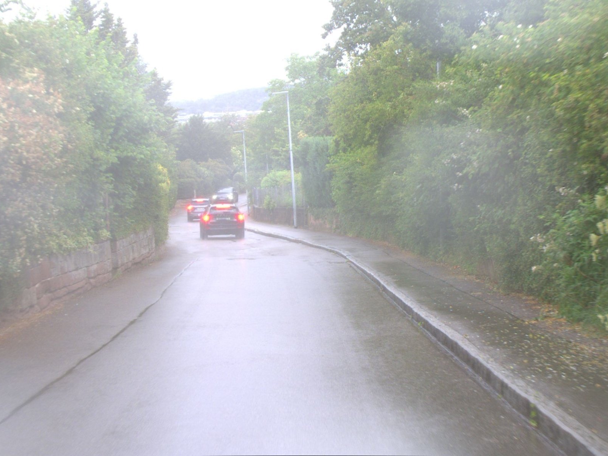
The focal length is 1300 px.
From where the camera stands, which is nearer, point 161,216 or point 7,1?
point 7,1

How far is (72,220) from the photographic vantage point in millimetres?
21193

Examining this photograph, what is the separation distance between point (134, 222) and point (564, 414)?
20782 mm

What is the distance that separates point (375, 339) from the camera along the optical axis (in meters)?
15.6

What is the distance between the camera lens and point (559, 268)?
1606cm

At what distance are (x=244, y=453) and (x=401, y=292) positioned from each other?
45.3 ft

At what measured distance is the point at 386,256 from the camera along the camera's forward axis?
1355 inches

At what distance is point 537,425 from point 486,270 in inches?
595

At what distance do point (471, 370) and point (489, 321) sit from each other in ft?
10.5

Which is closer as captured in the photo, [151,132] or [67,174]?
[67,174]

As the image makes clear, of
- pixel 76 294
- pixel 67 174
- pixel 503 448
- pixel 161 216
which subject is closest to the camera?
pixel 503 448

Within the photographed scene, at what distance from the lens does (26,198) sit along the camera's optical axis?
15.3m

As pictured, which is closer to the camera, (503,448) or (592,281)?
(503,448)

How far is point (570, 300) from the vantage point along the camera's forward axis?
1549 centimetres

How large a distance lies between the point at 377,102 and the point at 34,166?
22036 mm

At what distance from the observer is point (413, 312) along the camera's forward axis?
63.1 ft

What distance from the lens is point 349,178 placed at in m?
42.6

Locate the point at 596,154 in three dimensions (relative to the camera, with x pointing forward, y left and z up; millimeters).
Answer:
(9530, -2144, 539)

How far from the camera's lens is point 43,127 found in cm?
1546

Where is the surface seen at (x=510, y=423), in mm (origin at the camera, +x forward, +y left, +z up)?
(9791, -1551, -1460)

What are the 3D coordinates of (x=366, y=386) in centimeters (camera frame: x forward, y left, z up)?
(1153, -55, -140)

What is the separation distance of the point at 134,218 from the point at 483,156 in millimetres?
11395

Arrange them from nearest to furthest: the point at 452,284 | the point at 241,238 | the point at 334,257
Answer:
the point at 452,284
the point at 334,257
the point at 241,238
